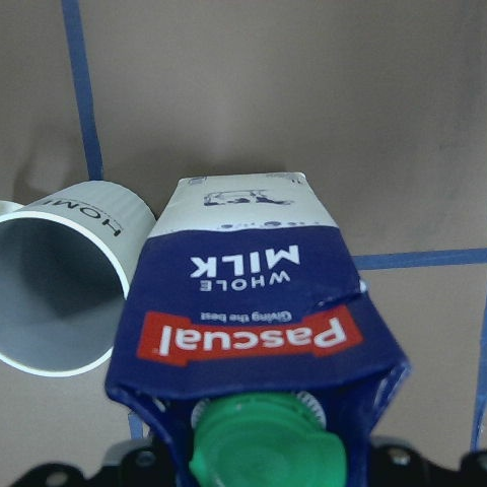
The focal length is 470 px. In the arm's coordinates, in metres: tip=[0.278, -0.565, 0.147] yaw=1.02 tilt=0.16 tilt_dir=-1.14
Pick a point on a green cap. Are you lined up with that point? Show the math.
Green cap: pixel (260, 441)
Where the gripper would land: (249, 276)
Error right in the image ≈ 0.004 m
Error up in the image ≈ 0.026 m (as if seen from straight overhead; perspective puts the point's pixel below the landing spot)
Image right, in the arm's axes = (cos(yaw), sin(yaw)) = (cos(1.02), sin(1.02)) = (0.523, 0.852)
Image up, in the arm's axes = (-sin(yaw), cos(yaw)) = (-0.852, 0.523)
Move = error right × image right + error up × image up = 0.004 × (0.523, 0.852) + 0.026 × (-0.852, 0.523) = (-0.020, 0.017) m
Goal = tip + move = (0.278, -0.565) + (-0.020, 0.017) = (0.258, -0.548) m
Distance to move = √((-0.020)² + 0.017²) = 0.026 m
Lined up (within 0.02 m)? 0.026 ≥ 0.02, so no
